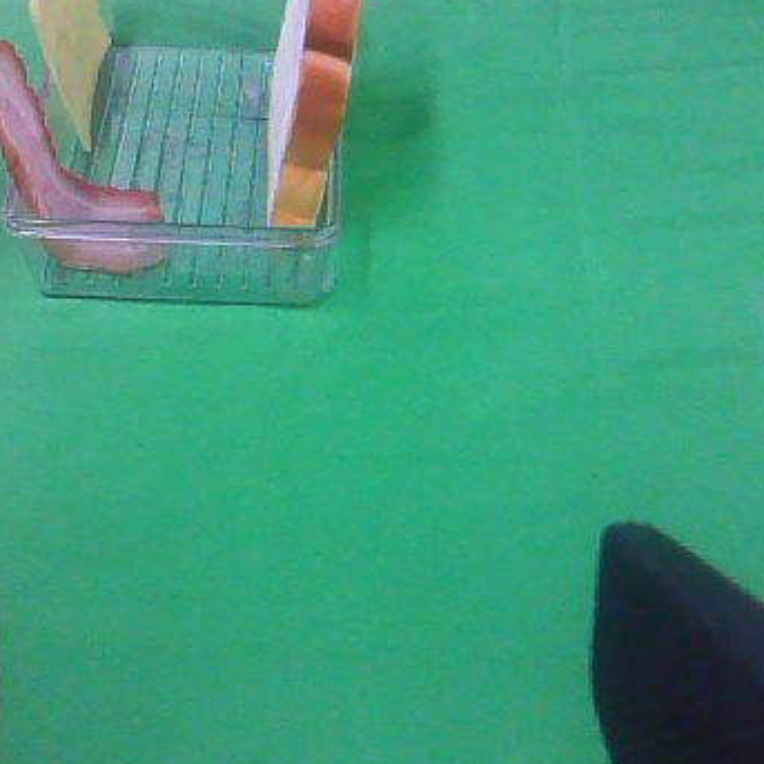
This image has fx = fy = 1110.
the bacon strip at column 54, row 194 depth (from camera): 45.3 cm
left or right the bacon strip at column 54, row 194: left
